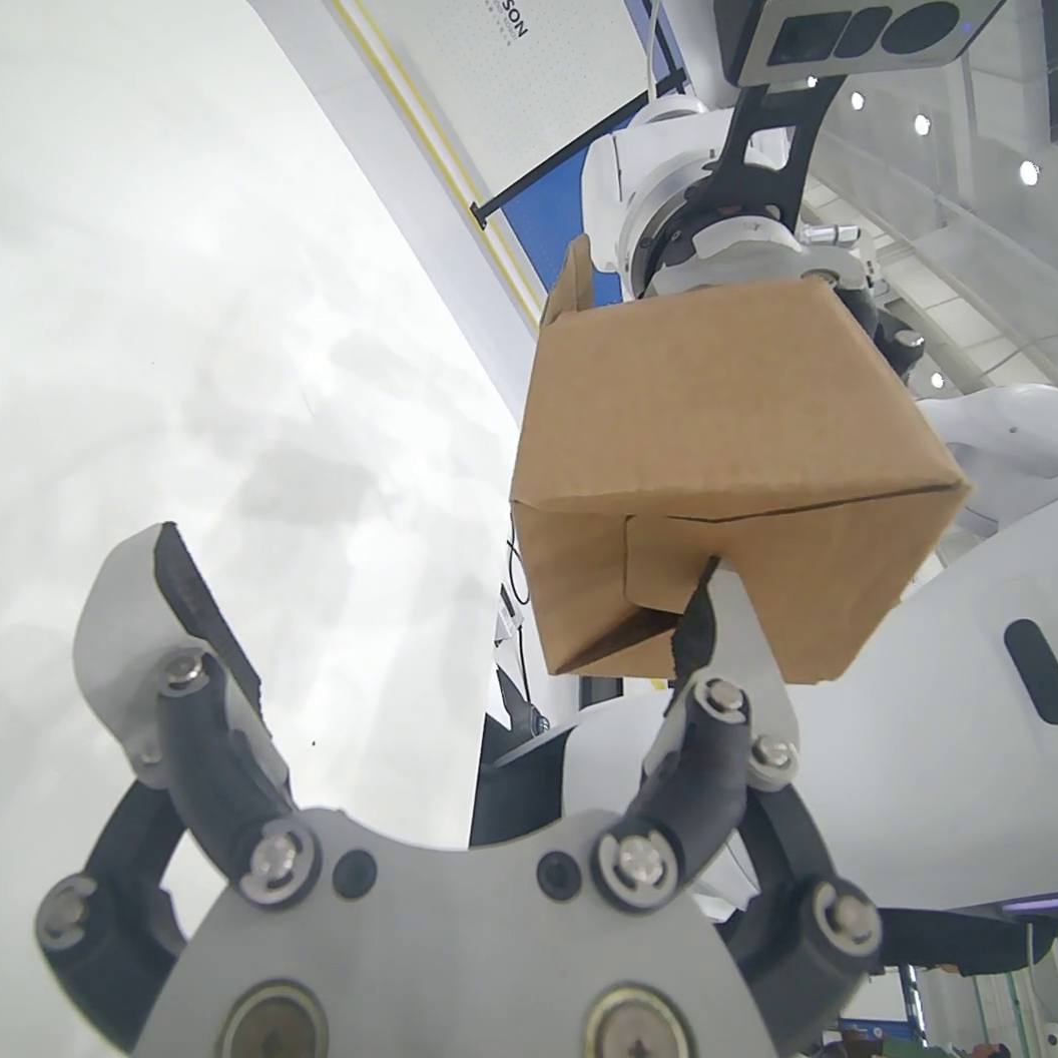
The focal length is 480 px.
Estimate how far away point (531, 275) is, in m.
2.972
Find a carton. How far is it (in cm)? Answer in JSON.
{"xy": [721, 420], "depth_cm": 9.9}
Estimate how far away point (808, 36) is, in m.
0.108
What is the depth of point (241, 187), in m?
0.365
